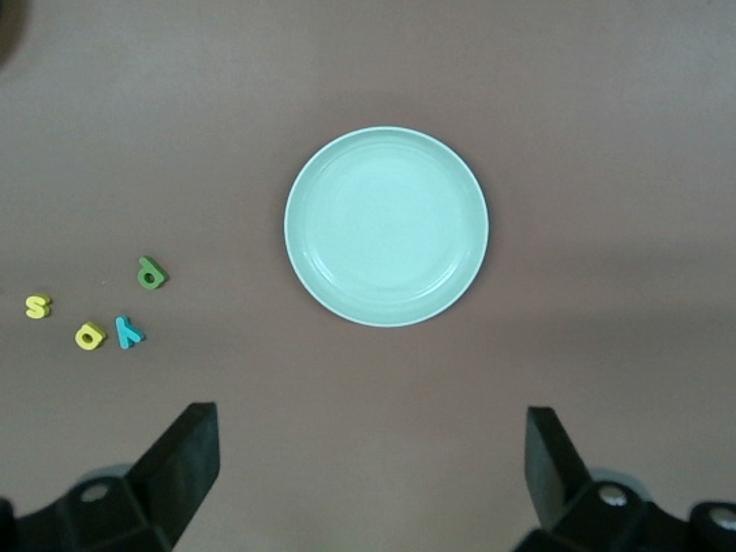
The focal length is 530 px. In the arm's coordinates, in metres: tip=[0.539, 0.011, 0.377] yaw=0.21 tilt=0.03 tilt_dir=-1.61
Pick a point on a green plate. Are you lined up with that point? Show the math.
Green plate: pixel (384, 227)
Going straight down, the gripper lands at: (399, 232)
Gap right in the picture ≈ -0.015 m
Gap up in the picture ≈ 0.005 m
Picture right, in the arm's axes = (cos(yaw), sin(yaw)) = (cos(0.21), sin(0.21)) = (0.978, 0.208)
Picture up, in the arm's axes = (-sin(yaw), cos(yaw)) = (-0.208, 0.978)
Move = gap right × picture right + gap up × picture up = -0.015 × (0.978, 0.208) + 0.005 × (-0.208, 0.978) = (-0.016, 0.002) m
Target = tip + move = (0.539, 0.011) + (-0.016, 0.002) = (0.523, 0.013) m
Length of the move = √((-0.016)² + 0.002²) = 0.016 m
Lined up (within 0.02 m)? 0.016 < 0.02, so yes
